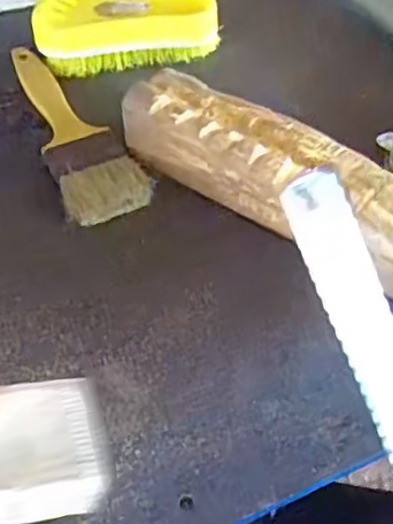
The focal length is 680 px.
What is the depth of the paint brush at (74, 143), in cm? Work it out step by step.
Edges: (21, 46), (97, 224)
Actual span across the view ≈ 12.6 cm
Span in pixels = sqrt((97 - 21)^2 + (224 - 46)^2) = 194 px
Depth = focal length * actual span / span in pixels = 680 * 12.6 / 194 = 44.2 cm
